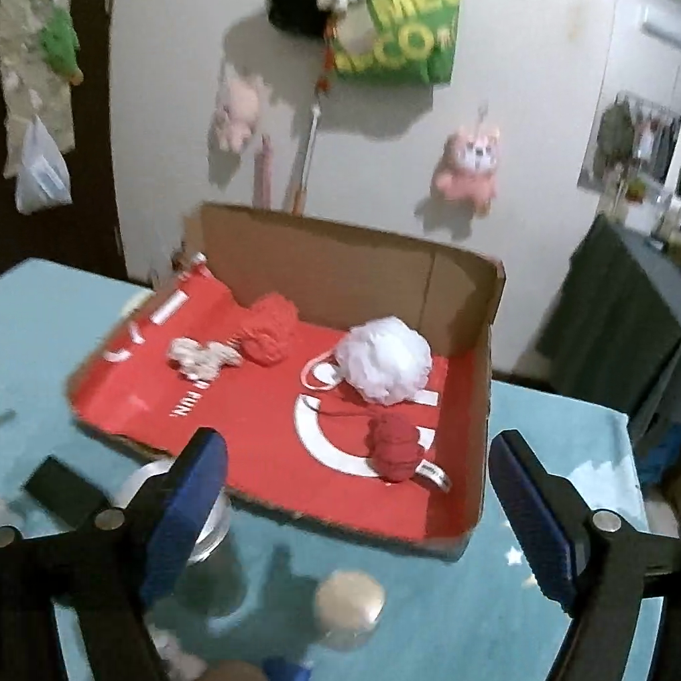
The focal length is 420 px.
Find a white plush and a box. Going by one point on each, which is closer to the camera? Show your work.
White plush: at (386, 359), depth ~ 39.0 cm
Box: at (345, 277), depth ~ 46.4 cm
Comparison: 39.0 < 46.4
Closer to the camera: white plush
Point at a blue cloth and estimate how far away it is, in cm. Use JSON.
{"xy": [453, 667], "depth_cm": 20.9}
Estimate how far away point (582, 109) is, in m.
0.94
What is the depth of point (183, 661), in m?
0.19
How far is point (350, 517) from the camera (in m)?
0.31
